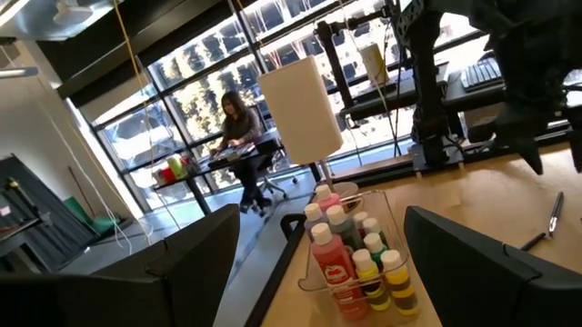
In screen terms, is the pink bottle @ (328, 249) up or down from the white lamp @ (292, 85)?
Down.

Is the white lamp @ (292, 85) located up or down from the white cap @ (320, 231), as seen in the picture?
Up.

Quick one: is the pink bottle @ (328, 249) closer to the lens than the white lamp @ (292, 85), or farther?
Closer.

